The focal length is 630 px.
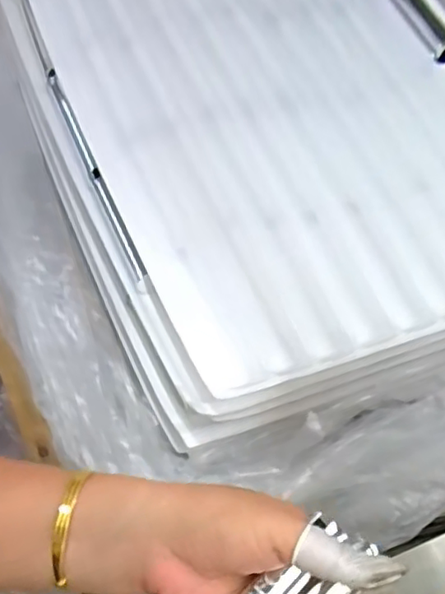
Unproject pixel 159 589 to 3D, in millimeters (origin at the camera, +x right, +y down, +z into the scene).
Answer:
(-29, 133, 265)

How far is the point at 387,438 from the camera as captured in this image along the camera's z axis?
393mm

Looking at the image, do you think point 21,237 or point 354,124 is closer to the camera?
point 21,237

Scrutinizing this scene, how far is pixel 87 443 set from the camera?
39.3 cm

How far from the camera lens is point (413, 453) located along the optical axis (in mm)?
393

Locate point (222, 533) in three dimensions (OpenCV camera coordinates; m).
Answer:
(0.000, 0.103, 0.258)

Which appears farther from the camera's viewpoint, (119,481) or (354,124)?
(354,124)

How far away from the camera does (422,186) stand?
47.7cm

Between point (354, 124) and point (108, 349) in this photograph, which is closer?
point (108, 349)

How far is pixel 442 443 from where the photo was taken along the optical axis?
0.39 metres

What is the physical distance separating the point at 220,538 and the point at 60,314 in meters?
0.22

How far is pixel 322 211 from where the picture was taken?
17.65 inches

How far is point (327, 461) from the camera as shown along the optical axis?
390 millimetres

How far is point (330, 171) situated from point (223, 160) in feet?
0.24

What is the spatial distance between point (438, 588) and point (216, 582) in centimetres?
16.4

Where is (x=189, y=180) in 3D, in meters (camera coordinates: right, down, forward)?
(-0.023, -0.075, 0.450)

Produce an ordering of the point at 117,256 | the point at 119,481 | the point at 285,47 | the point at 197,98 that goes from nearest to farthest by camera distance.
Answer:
the point at 119,481
the point at 117,256
the point at 197,98
the point at 285,47

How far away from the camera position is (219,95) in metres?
0.48

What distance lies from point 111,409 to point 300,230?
17.5cm

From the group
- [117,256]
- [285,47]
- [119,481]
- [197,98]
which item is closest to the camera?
[119,481]

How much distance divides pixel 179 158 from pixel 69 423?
0.20 metres

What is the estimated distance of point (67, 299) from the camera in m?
0.43

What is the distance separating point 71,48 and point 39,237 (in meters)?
0.15
